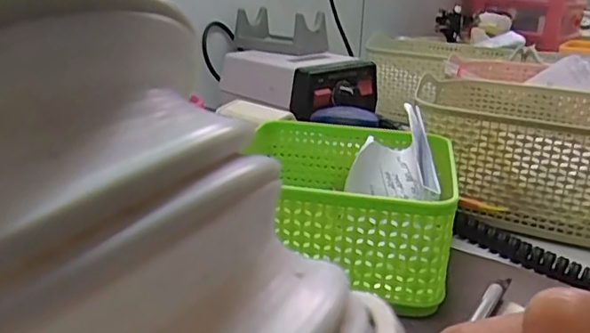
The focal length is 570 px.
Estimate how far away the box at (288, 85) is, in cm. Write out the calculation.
Edge pixels: (219, 85), (377, 87)
Physical size ≈ 16.7 cm
Size in pixels = √((377 - 219)² + (87 - 85)²) = 158 px
Depth = focal length × physical size / size in pixels = 570 × 16.7 / 158 = 60.2 cm
